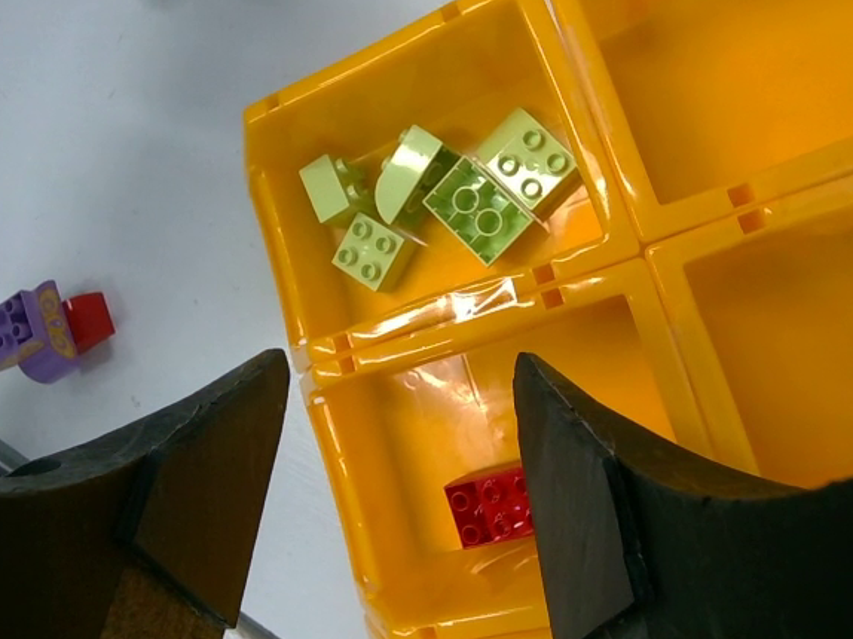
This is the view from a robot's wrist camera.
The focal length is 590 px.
To get the purple studded plastic brick @ column 26, row 332 onto the red studded plastic brick @ column 488, row 500, is the required image direction down or up? Answer: down
Determine whether the purple studded plastic brick @ column 26, row 332 lies to the right or left of the gripper in image coordinates. Answer: left
Would the red studded plastic brick @ column 488, row 500 need to be moved right to sit directly in line with the unmoving gripper? Answer: no
Would moving the gripper ahead by 0.2 metres leave its fingertips short of the purple studded plastic brick @ column 26, row 332? Answer: no
Does a 0.033 metres forward stroke of the gripper leave the fingertips short of the red studded plastic brick @ column 488, row 500? Answer: no
